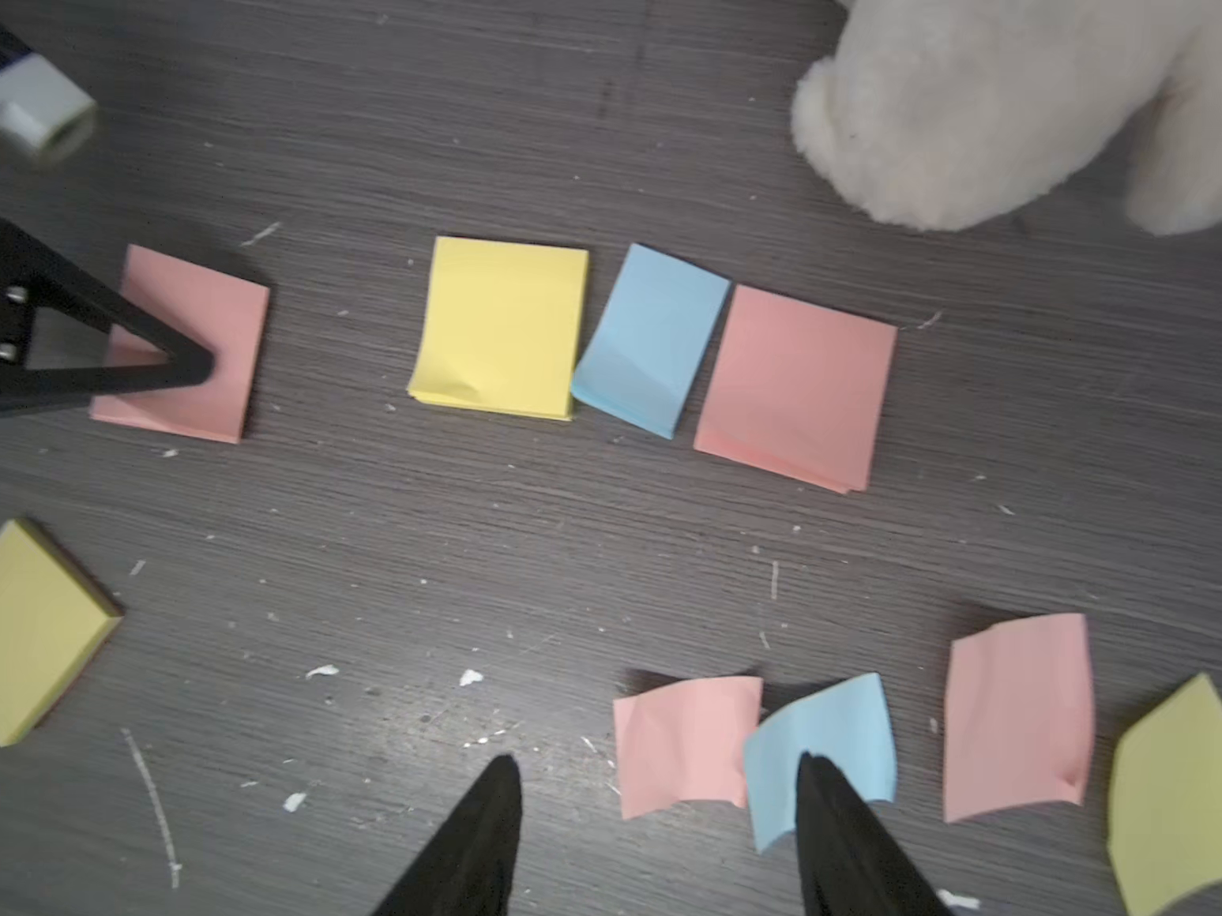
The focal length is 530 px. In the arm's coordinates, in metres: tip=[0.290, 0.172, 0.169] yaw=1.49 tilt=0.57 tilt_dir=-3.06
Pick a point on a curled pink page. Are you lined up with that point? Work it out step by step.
Curled pink page: pixel (688, 725)
Going straight down, the gripper lands at: (705, 628)
Gap right in the image ≈ -0.008 m
Gap up in the image ≈ -0.042 m
Image right, in the arm's axes = (cos(yaw), sin(yaw)) = (cos(1.49), sin(1.49)) = (0.081, 0.997)
Image up, in the arm's axes = (-sin(yaw), cos(yaw)) = (-0.997, 0.081)
Move = gap right × image right + gap up × image up = -0.008 × (0.081, 0.997) + (-0.042) × (-0.997, 0.081) = (0.041, -0.011) m
Goal = tip + move = (0.290, 0.172) + (0.041, -0.011) = (0.331, 0.161) m
Length of the move = √(0.041² + (-0.011)²) = 0.042 m
Lined up (within 0.02 m)? 0.042 ≥ 0.02, so no
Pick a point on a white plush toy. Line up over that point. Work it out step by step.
White plush toy: pixel (967, 100)
Going straight down, the gripper lands at: (705, 628)
Gap right in the image ≈ 0.090 m
Gap up in the image ≈ 0.178 m
Image right, in the arm's axes = (cos(yaw), sin(yaw)) = (cos(1.49), sin(1.49)) = (0.081, 0.997)
Image up, in the arm's axes = (-sin(yaw), cos(yaw)) = (-0.997, 0.081)
Move = gap right × image right + gap up × image up = 0.090 × (0.081, 0.997) + 0.178 × (-0.997, 0.081) = (-0.170, 0.104) m
Goal = tip + move = (0.290, 0.172) + (-0.170, 0.104) = (0.120, 0.276) m
Length of the move = √((-0.170)² + 0.104²) = 0.199 m
Lined up already (within 0.02 m)? 0.199 ≥ 0.02, so no
